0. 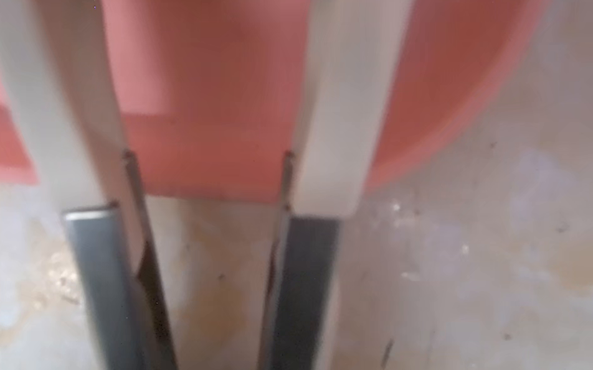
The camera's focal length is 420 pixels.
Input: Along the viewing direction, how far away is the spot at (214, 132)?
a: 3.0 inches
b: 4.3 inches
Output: a
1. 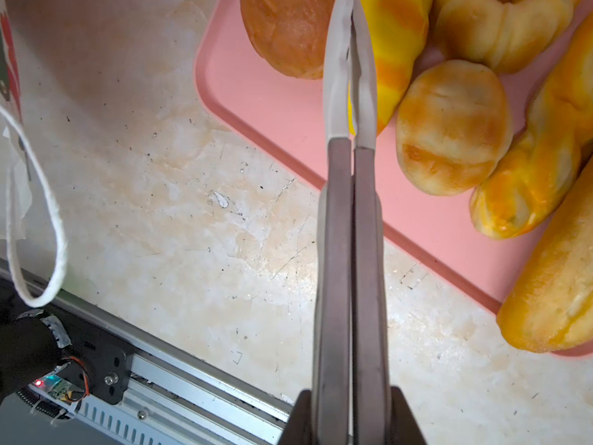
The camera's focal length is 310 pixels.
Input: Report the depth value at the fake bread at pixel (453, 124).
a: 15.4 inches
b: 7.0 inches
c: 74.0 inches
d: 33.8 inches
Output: b
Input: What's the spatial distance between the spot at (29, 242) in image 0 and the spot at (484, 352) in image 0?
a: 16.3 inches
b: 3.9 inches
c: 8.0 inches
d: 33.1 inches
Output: b
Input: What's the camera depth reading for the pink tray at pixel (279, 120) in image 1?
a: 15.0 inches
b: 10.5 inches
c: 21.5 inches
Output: b
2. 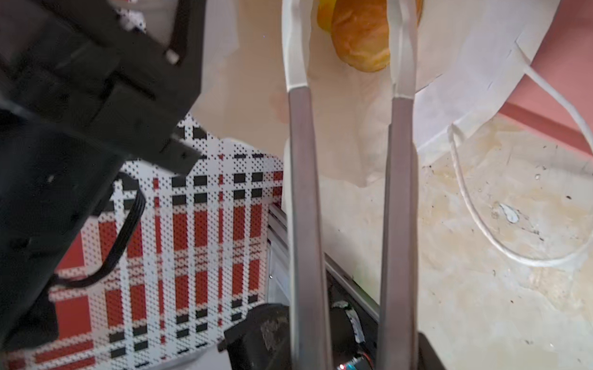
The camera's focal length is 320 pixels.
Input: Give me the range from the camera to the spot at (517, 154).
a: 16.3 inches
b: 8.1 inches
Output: b
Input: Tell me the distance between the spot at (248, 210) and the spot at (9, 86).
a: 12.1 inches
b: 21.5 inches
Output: b
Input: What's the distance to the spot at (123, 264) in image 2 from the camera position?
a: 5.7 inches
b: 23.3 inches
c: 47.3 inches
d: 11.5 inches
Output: b
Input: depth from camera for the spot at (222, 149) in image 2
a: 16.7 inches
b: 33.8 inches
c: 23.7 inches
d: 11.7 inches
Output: c
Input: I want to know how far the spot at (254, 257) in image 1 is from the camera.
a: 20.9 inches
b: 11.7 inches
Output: b
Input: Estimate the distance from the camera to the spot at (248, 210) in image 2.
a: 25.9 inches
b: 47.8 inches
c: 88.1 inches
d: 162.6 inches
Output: a
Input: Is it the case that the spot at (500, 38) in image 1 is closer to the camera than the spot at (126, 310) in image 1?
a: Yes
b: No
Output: a
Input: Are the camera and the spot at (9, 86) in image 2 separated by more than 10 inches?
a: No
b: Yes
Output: a
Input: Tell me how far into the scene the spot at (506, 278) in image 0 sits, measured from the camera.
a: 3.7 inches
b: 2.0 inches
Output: a
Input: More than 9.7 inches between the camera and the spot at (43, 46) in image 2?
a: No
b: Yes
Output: a
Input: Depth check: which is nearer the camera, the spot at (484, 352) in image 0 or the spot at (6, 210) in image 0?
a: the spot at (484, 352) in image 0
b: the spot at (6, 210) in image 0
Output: b
